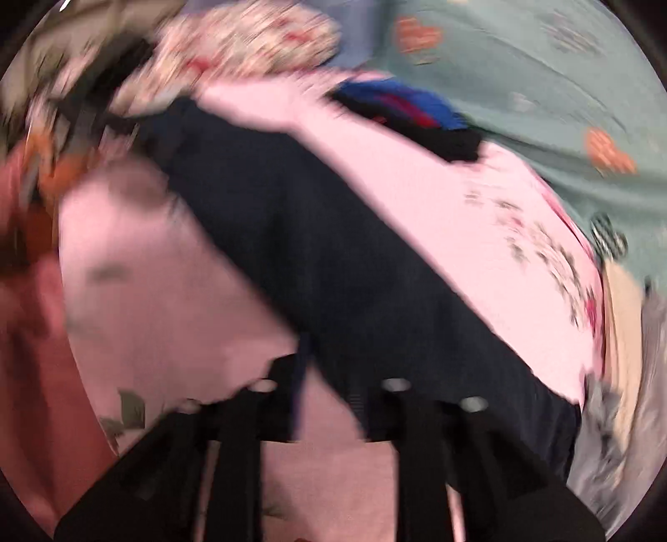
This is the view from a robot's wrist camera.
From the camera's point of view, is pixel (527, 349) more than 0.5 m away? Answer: no
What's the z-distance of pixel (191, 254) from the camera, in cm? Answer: 16.4 cm
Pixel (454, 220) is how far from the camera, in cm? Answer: 30.7 cm
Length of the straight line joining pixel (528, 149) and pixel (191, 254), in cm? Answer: 72.6 cm
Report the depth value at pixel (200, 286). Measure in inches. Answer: 6.0 in
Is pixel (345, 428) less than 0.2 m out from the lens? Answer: yes
